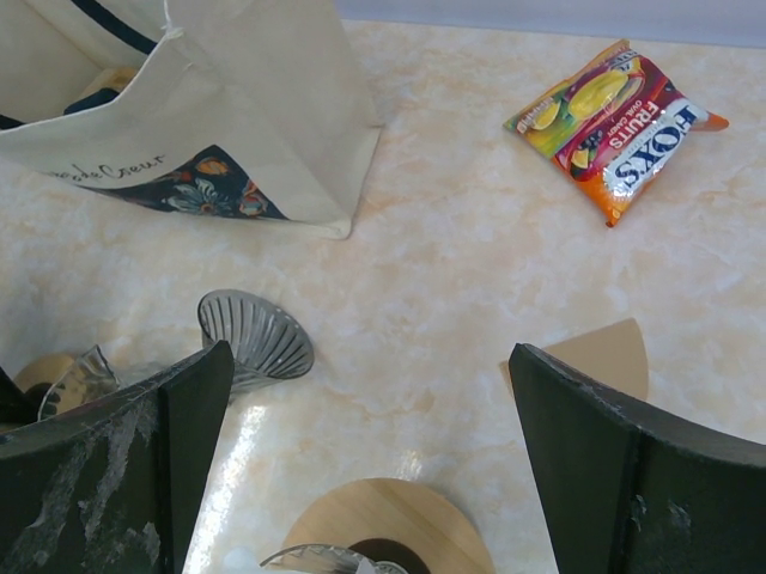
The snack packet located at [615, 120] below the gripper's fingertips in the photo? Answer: no
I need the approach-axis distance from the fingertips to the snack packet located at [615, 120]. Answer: 11.6 in
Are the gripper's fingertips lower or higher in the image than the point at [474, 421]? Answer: higher
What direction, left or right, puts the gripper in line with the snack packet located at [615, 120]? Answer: right
